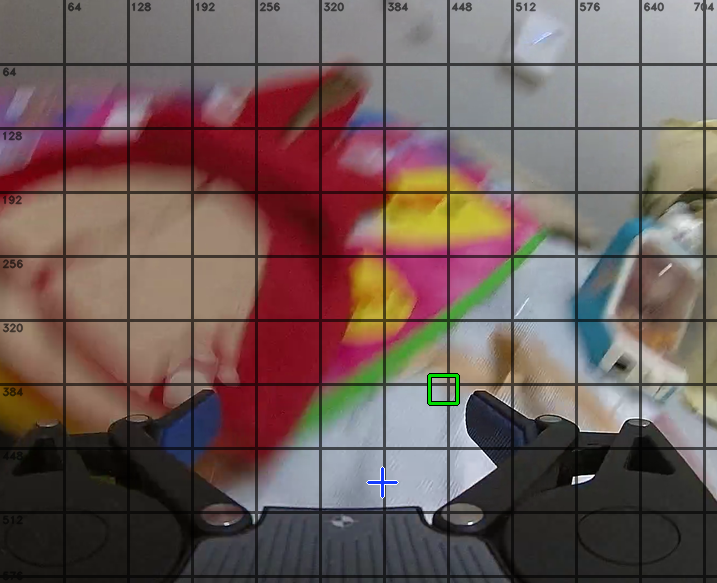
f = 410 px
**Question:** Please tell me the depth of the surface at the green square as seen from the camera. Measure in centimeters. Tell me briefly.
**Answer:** I'd estimate 30.3 cm.

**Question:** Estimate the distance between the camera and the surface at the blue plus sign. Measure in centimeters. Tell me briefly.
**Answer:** Depth: 22.2 cm.

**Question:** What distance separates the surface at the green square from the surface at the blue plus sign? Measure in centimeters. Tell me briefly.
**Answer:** Roughly 10.3 cm in a straight line.

